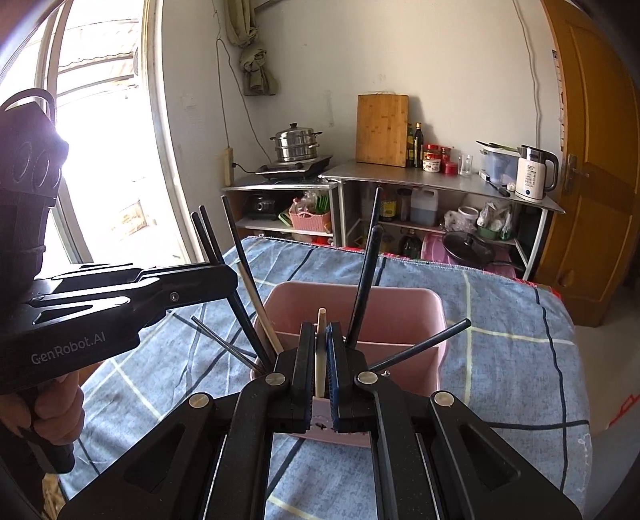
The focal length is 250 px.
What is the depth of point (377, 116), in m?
1.196
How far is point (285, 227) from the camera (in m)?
1.377
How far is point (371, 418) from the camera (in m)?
0.065
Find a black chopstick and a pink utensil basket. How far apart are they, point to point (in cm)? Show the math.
Black chopstick: at (465, 324), depth ~ 9.4 cm
Pink utensil basket: at (305, 221), depth ~ 127.7 cm
Gap across the image ~ 30.5 cm
Depth gap = 127.7 - 9.4 = 118.3 cm
Distance = sqrt(gap across the image**2 + depth gap**2) = sqrt(30.5**2 + 118.3**2) = 122.2 cm
